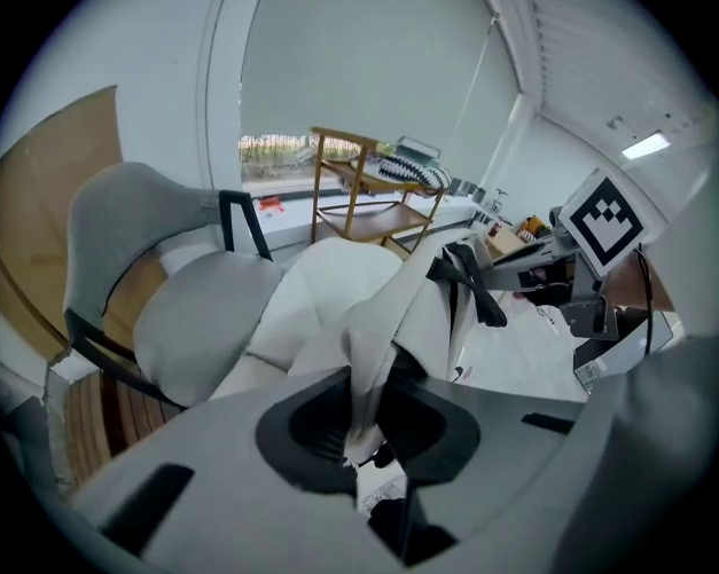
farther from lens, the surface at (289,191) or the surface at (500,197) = The surface at (500,197).
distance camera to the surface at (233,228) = 54.5cm.
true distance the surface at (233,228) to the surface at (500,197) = 362.7cm.
